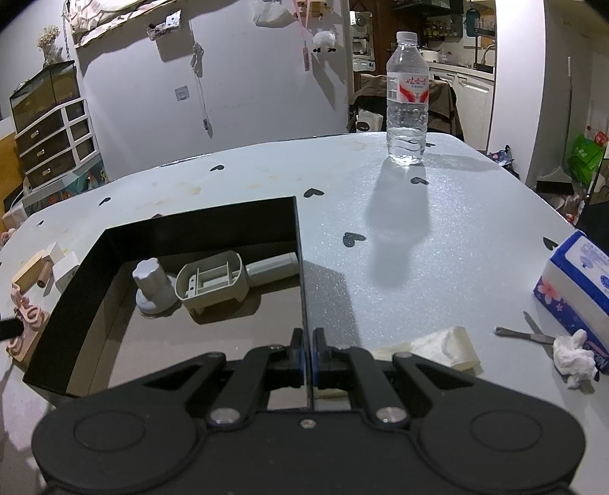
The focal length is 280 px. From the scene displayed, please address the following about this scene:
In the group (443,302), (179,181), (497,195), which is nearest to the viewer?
(443,302)

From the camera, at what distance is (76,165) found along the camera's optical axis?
0.78 meters

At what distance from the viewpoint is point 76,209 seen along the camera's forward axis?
0.46m

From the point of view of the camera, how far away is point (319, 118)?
3.424 feet

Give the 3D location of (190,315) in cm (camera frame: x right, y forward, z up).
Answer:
(-10.3, 22.6, -4.4)

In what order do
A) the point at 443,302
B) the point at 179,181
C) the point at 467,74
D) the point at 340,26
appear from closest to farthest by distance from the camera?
the point at 443,302, the point at 179,181, the point at 340,26, the point at 467,74

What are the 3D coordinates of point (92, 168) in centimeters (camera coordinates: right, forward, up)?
(-94.5, 90.2, 41.4)

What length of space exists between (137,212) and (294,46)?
0.88m

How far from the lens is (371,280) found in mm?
243

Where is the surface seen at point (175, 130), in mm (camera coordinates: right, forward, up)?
(-559, 982, 553)

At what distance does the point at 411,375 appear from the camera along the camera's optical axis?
0.230ft

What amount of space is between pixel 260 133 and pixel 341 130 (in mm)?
334

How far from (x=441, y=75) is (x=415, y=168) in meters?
2.13

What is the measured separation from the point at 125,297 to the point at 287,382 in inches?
9.67

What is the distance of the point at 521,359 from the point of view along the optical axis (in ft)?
0.54

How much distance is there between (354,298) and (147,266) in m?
0.18

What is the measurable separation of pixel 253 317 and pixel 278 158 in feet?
1.15

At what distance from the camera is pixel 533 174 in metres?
1.19

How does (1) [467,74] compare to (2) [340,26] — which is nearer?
(2) [340,26]

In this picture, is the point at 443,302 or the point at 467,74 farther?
the point at 467,74

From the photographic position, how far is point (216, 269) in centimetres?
23.9

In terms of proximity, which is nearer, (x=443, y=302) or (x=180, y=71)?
(x=443, y=302)

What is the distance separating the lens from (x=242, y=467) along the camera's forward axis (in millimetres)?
40
